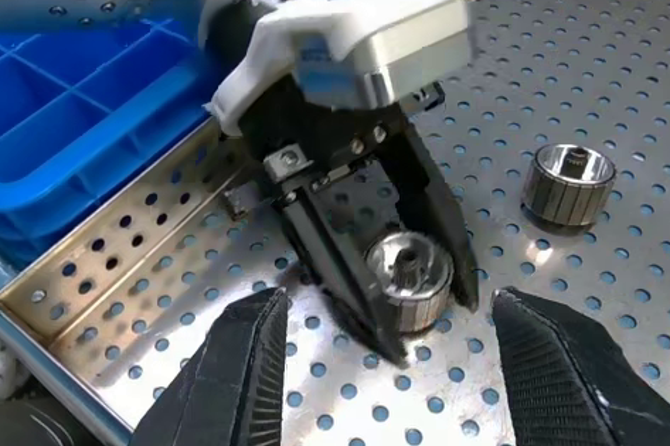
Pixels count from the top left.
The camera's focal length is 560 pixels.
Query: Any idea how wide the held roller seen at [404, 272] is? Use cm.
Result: Around 3 cm.
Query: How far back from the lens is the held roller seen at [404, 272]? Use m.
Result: Around 0.23 m.
